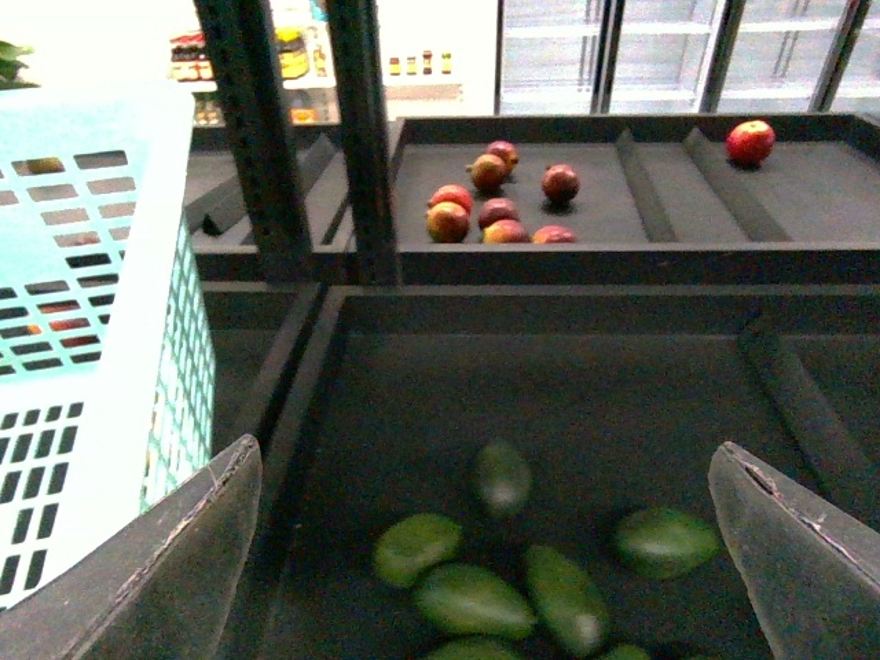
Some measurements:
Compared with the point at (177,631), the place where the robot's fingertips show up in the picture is higher.
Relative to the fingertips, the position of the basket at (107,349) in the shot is higher.
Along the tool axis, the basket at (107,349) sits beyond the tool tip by 0.09 m.
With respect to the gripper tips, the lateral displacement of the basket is 0.12 m to the left.
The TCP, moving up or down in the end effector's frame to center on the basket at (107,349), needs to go 0.03 m down.
